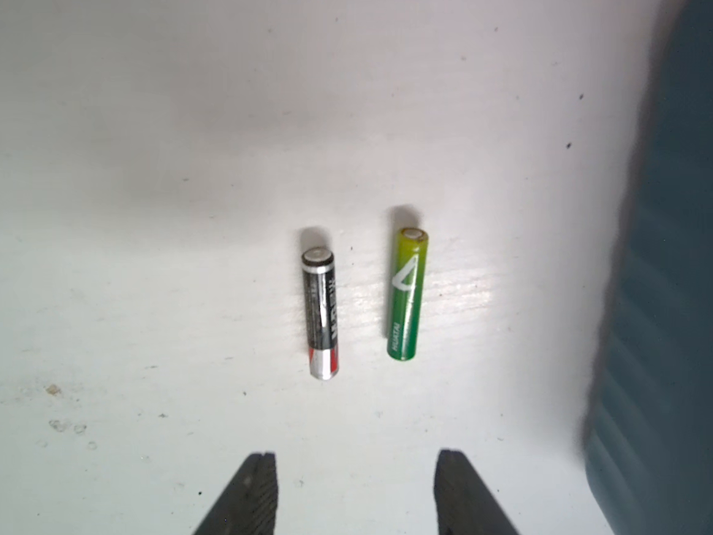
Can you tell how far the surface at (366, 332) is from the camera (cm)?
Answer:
~14.6 centimeters
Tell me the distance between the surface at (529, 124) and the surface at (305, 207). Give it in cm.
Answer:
~7.0 centimeters
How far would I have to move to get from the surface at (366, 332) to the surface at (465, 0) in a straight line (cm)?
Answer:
~9.9 centimeters
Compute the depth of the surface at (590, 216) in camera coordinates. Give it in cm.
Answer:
~13.4 centimeters
